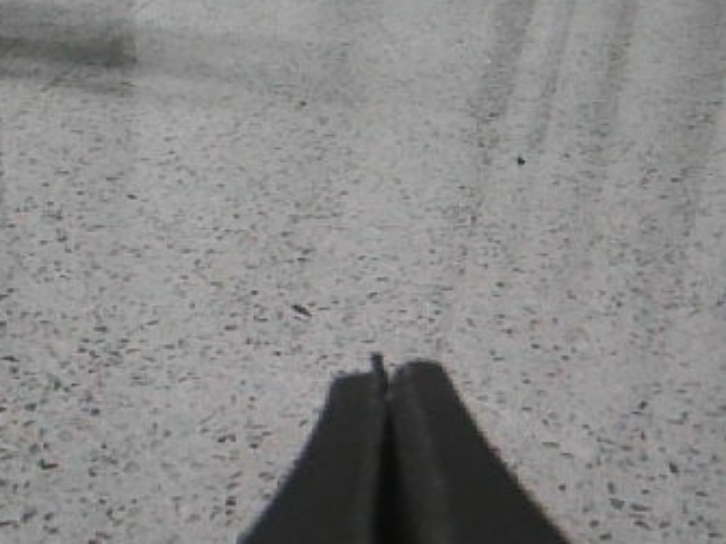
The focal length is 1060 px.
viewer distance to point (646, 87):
43.5 cm
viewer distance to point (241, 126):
38.2 cm
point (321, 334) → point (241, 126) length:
13.1 cm
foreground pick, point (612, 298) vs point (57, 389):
point (57, 389)
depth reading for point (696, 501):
23.2 cm
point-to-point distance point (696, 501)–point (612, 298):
7.8 cm
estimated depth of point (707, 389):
26.5 cm
